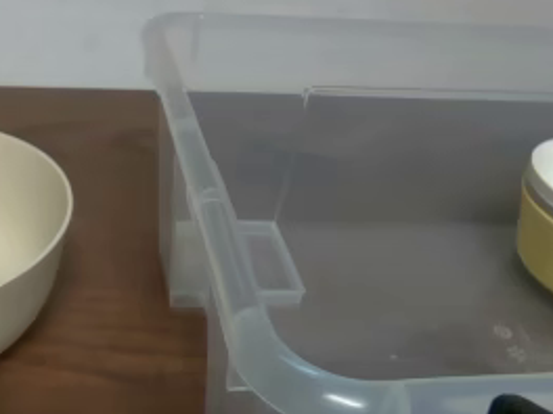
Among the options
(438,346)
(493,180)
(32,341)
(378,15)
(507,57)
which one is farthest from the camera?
(378,15)

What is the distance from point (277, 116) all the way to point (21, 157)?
0.148 m

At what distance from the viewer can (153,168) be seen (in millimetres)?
493

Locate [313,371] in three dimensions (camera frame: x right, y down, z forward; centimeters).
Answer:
(0.7, 3.7, 15.7)

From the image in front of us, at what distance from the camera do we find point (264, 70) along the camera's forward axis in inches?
15.15

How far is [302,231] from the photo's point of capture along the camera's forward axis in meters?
0.446

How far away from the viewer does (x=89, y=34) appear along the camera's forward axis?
0.559 meters

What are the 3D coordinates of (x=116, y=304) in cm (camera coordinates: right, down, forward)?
(-8.7, 5.3, 36.1)

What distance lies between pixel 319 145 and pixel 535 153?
119 millimetres

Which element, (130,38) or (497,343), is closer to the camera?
(497,343)

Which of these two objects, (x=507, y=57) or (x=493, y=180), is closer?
(x=507, y=57)

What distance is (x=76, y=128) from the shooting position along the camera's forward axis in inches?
20.61

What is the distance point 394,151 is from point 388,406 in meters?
0.296

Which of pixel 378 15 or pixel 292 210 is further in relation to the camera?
pixel 378 15

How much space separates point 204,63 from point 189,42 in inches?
0.59

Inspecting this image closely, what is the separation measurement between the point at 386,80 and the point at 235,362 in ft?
0.933

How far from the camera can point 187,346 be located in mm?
346

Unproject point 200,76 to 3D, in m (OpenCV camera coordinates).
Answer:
(-0.043, -0.073, 0.377)

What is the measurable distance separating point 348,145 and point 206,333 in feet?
0.484

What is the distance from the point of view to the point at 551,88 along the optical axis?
17.39 inches

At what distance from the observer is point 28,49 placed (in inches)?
21.74

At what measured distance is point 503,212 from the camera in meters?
0.483

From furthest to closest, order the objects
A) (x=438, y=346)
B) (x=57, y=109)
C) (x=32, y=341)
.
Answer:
(x=57, y=109)
(x=438, y=346)
(x=32, y=341)
